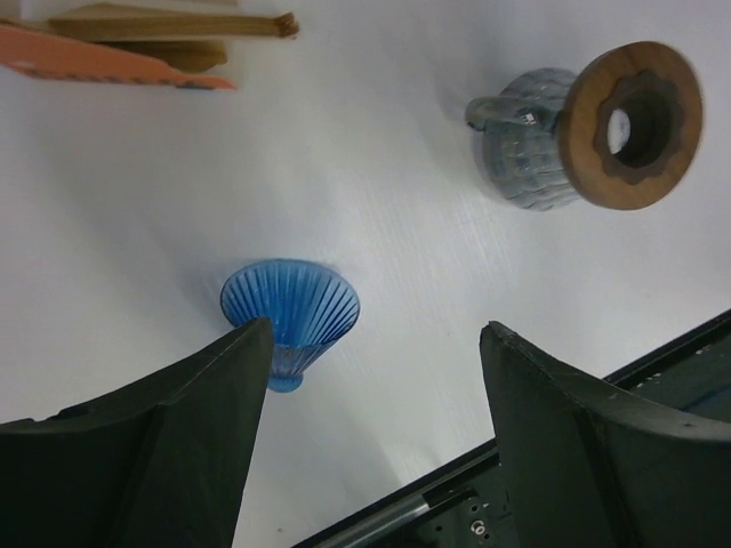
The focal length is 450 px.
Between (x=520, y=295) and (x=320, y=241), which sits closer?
(x=320, y=241)

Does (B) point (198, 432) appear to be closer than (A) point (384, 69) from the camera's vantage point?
Yes

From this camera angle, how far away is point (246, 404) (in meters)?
0.121

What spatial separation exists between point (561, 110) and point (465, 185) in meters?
0.109

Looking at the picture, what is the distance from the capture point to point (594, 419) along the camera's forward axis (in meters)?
0.071

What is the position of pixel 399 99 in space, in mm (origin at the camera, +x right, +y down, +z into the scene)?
(21, -132, 336)

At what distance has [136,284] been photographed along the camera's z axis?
12.69 inches

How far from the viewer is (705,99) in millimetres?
401

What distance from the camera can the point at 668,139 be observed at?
0.911 feet

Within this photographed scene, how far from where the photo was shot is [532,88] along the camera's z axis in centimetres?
32.8

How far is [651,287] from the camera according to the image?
0.438m

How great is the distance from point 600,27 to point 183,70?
32.4cm

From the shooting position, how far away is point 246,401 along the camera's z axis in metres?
0.121

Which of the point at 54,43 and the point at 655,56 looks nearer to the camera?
the point at 54,43

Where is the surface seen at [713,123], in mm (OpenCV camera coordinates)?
(317, -140, 409)

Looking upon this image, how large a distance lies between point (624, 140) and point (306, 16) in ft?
0.762

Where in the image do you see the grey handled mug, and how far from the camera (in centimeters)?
(525,137), 30.1 centimeters

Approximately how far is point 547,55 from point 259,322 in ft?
1.108
